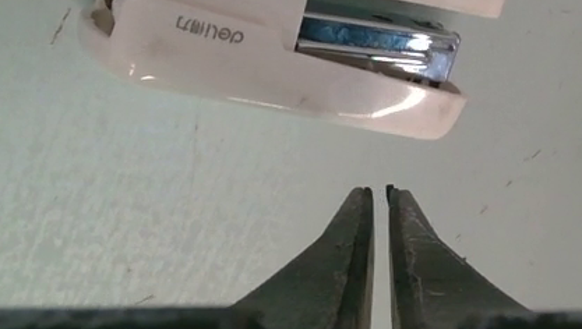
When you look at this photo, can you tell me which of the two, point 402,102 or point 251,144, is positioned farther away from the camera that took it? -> Point 251,144.
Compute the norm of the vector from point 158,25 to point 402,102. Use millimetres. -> 63 mm.
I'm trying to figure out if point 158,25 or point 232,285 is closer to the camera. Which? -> Point 158,25.
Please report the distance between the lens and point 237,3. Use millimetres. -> 128 mm.
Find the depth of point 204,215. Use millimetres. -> 189 mm.
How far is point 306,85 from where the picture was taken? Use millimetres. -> 143 mm.
